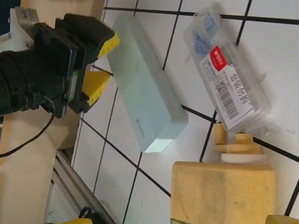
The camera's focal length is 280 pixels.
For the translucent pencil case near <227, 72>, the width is 0.045 metres.
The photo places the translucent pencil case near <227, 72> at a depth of 0.248 metres.
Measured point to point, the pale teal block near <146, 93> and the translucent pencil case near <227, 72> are 0.111 metres apart.
